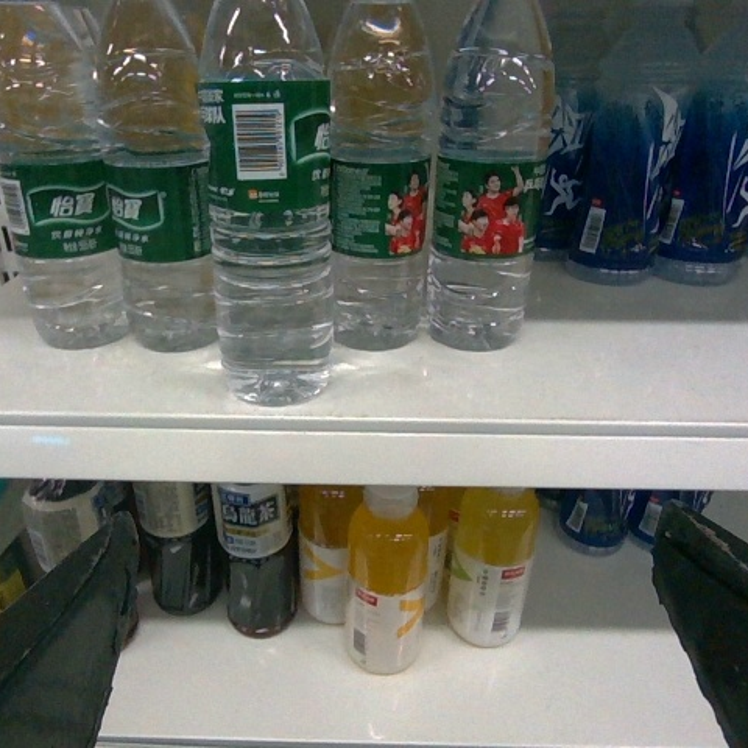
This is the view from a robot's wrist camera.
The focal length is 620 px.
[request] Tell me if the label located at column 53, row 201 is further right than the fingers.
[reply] no
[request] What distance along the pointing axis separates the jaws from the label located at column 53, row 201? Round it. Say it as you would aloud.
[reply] twenty-nine centimetres
